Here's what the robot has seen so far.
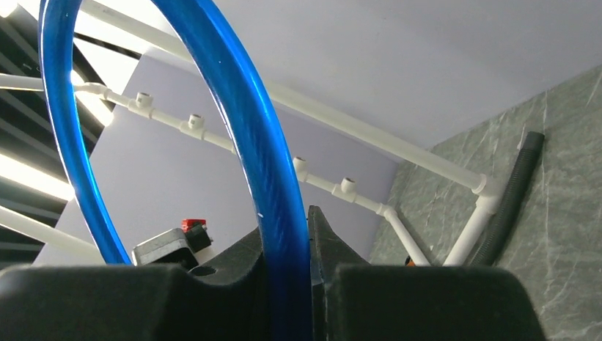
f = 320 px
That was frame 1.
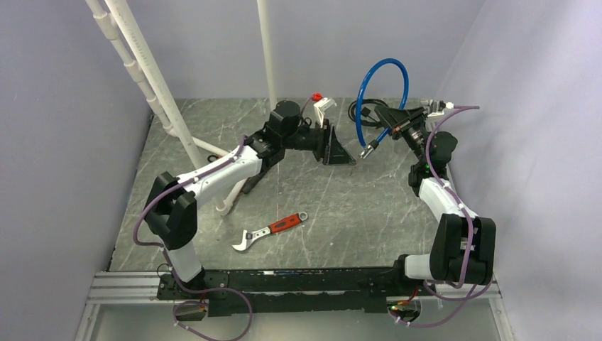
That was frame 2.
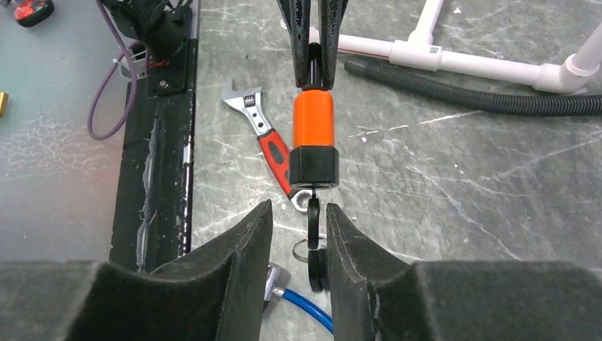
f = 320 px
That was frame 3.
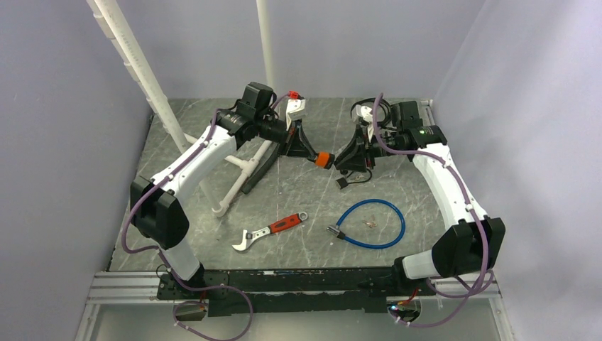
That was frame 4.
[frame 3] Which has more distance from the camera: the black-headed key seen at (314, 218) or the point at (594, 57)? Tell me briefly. The point at (594, 57) is the farther one.
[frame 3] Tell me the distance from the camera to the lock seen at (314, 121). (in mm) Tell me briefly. The lock seen at (314, 121) sits about 137 millimetres away.
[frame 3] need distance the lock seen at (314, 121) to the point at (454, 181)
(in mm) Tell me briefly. That's roughly 315 millimetres.
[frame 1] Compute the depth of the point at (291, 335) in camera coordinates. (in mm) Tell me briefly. That's 86 millimetres.
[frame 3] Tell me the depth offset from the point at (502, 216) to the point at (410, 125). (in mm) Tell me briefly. 67 millimetres more distance.
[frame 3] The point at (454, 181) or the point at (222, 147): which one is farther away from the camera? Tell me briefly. The point at (222, 147) lies farther out.
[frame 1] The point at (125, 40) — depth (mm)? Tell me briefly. It's about 961 millimetres away.
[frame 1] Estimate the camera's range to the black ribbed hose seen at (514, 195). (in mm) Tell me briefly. About 453 millimetres.
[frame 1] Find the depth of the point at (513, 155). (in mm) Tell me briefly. I'd say 512 millimetres.
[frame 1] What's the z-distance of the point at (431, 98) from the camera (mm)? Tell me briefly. The point at (431, 98) sits about 654 millimetres away.
